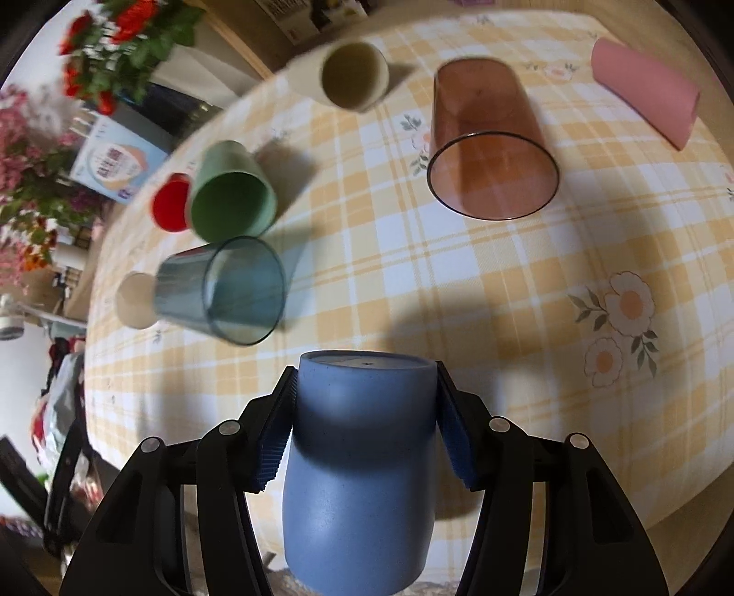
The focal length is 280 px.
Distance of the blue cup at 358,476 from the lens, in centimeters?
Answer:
About 7.9 cm.
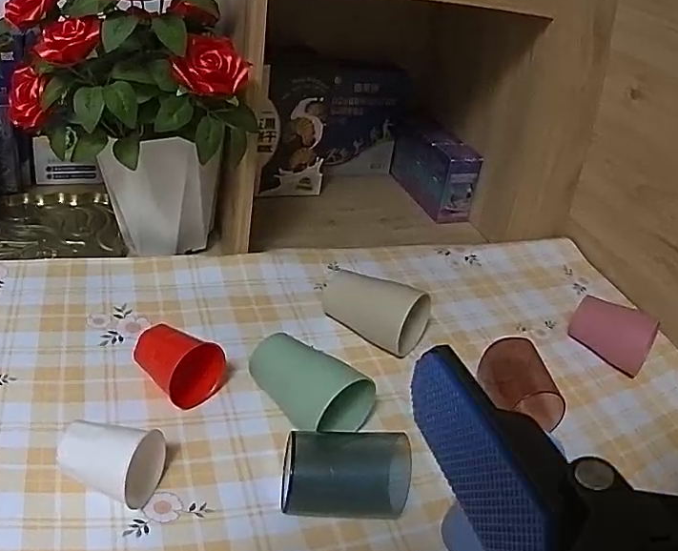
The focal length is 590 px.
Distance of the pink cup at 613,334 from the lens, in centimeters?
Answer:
About 64.6 cm.
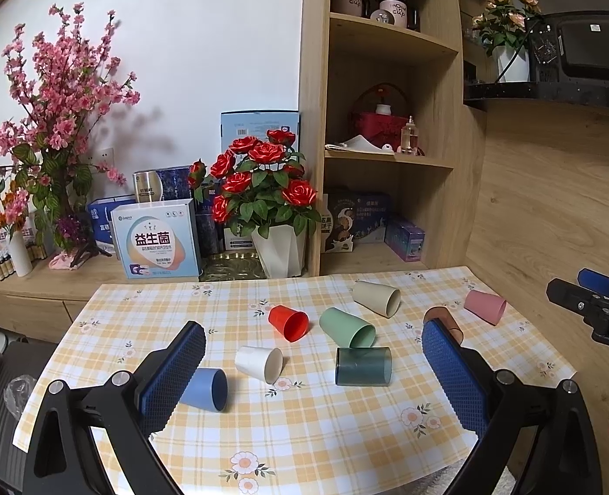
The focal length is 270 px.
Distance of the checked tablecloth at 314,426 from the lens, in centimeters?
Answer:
About 34.7 cm.
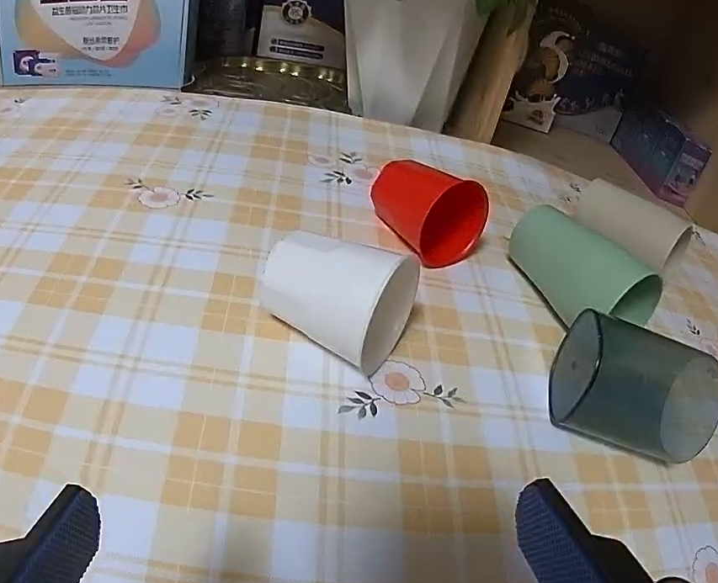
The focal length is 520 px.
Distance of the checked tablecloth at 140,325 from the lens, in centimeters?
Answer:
About 26.2 cm.
